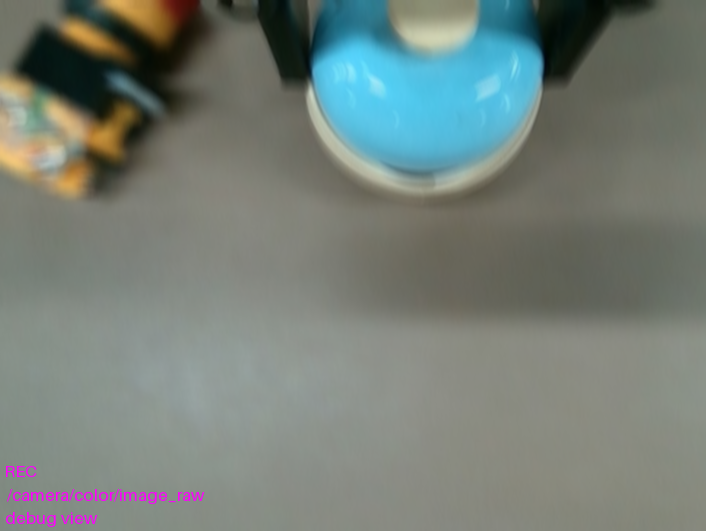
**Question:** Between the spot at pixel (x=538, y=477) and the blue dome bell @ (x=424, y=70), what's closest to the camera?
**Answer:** the blue dome bell @ (x=424, y=70)

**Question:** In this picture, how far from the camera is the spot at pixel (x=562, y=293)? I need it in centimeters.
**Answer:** about 16.8 centimeters

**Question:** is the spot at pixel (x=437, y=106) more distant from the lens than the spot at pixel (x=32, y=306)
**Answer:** no

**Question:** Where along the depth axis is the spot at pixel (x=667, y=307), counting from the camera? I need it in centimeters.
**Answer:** about 16.6 centimeters

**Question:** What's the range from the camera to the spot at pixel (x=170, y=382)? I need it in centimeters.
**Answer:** about 17.2 centimeters

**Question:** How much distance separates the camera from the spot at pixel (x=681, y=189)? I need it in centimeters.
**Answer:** about 16.9 centimeters

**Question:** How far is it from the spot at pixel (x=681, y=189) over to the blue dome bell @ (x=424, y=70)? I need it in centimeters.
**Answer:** about 10.2 centimeters

